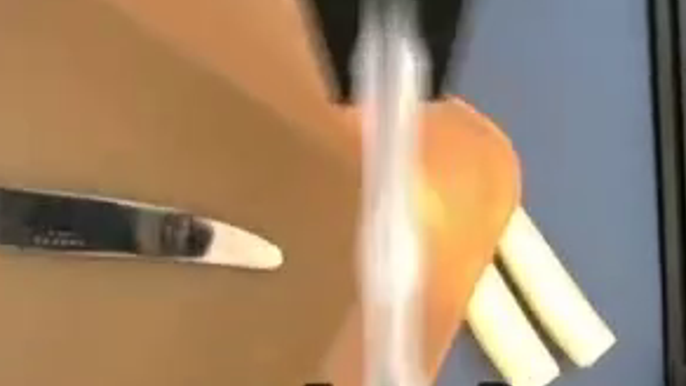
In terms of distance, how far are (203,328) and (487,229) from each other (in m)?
0.097

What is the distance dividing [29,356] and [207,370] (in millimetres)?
55

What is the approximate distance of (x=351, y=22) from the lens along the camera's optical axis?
131 mm

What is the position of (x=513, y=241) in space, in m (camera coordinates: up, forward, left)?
(-0.019, 0.289, -0.064)

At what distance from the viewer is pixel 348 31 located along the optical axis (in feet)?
0.433

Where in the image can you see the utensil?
(388, 203)

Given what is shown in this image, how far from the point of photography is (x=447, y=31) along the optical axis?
13.5cm

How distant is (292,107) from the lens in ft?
0.889

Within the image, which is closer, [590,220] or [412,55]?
[412,55]

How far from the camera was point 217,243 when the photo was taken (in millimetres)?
251

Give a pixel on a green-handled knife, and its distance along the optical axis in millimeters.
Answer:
(43, 220), 232 millimeters

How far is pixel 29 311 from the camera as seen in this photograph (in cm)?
22.8

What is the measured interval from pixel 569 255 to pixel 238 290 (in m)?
0.139

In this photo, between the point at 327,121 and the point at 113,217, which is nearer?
the point at 113,217

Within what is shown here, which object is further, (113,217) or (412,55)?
(113,217)

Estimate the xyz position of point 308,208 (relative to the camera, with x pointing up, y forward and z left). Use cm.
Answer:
(-0.6, 26.8, 1.2)

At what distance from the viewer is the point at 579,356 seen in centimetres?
28.7

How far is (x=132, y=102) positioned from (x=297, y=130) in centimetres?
5.7

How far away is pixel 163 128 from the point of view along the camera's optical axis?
254 millimetres
